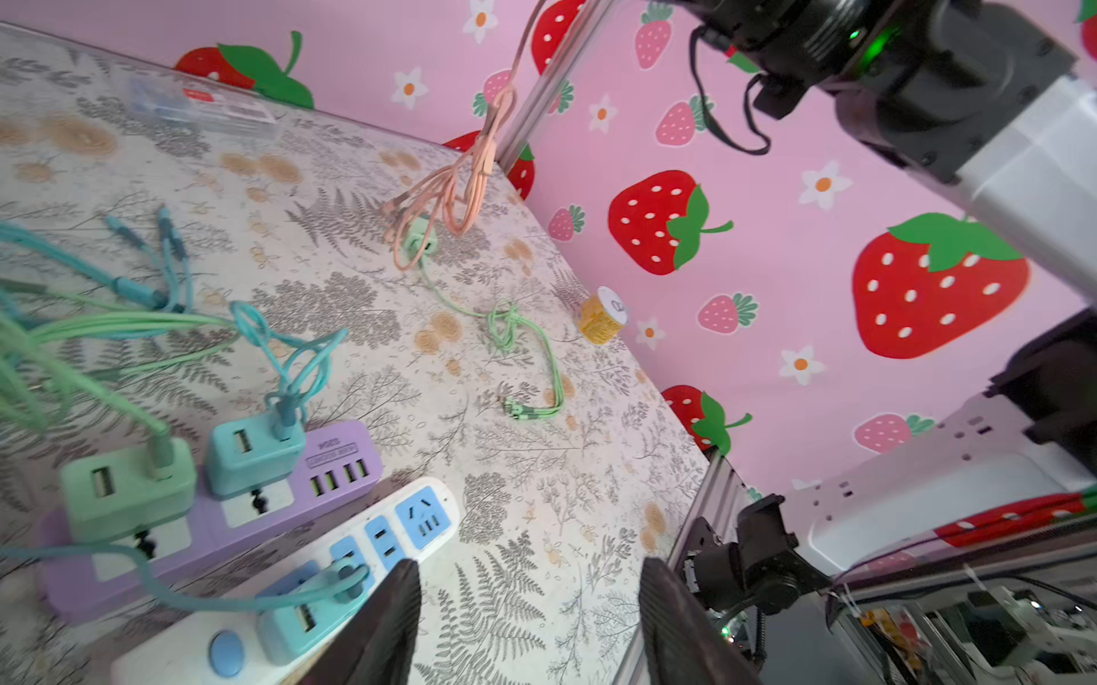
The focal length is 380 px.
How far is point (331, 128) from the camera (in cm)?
52.2
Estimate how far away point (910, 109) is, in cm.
19.4
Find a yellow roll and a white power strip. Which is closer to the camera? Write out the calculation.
Yellow roll: at (603, 314), depth ≈ 61.8 cm
White power strip: at (421, 521), depth ≈ 28.7 cm
Comparison: 28.7 < 61.8
Answer: white power strip
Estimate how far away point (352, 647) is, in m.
0.07
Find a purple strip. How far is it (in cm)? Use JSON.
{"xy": [332, 468], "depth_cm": 26.6}
